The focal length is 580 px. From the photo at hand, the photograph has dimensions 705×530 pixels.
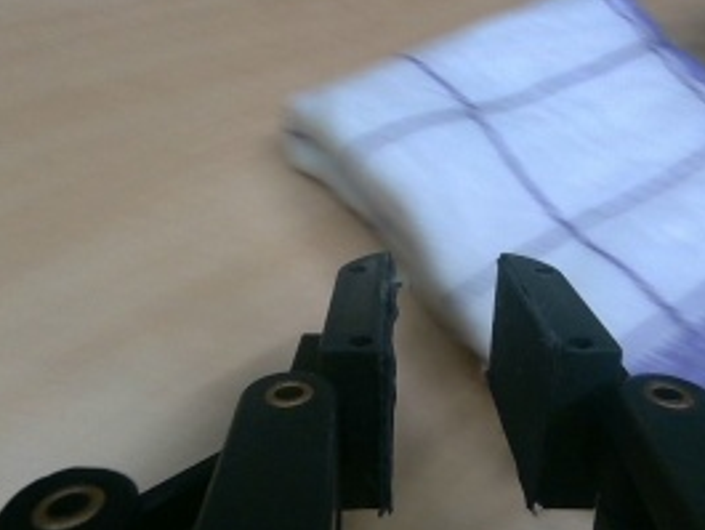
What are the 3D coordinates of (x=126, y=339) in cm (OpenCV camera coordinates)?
(-5.3, 1.8, 13.9)

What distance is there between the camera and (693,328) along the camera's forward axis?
0.14 metres

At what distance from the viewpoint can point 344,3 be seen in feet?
0.76

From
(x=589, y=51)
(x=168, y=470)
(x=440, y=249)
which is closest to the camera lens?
(x=168, y=470)

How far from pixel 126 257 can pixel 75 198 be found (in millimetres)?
26

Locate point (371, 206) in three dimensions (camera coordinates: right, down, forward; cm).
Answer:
(0.5, -1.6, 15.9)

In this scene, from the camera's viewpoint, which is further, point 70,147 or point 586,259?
point 70,147

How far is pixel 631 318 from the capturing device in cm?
13.4

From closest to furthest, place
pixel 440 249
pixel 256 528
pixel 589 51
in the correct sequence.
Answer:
pixel 256 528
pixel 440 249
pixel 589 51

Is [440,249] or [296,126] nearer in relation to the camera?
[440,249]

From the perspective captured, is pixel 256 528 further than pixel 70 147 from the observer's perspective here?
No

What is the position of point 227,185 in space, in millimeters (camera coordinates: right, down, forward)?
(-36, -23, 170)

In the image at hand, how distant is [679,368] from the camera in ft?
0.42

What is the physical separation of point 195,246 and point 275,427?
10.3 centimetres

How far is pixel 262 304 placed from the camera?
147mm

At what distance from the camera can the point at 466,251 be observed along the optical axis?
5.62 inches

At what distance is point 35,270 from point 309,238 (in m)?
0.07

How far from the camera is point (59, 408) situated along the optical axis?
0.13m

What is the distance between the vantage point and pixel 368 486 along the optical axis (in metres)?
0.07

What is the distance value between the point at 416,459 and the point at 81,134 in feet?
0.44

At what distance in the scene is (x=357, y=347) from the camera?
0.07m

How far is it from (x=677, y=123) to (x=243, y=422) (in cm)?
18.0

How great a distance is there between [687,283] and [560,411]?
100 mm
